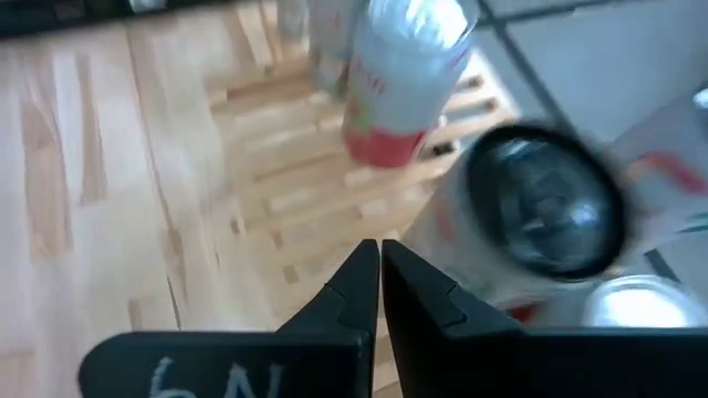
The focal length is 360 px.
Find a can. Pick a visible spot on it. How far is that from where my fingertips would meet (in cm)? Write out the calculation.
Where the fingertips would meet: pixel (386, 256), depth ≈ 10.9 cm
Can: pixel (412, 43), depth ≈ 17.6 cm
Ahead = object depth − fingertip depth = 17.6 − 10.9 = 6.7 cm
Right of the fingertips ≈ 1.9 cm
Down from the fingertips ≈ -9.3 cm
Distance = √(ahead² + right² + down²) = √(6.7² + 1.9² + (-9.3)²) = 11.6 cm
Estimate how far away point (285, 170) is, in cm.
27.4
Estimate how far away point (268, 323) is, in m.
0.386
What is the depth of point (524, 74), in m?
1.710
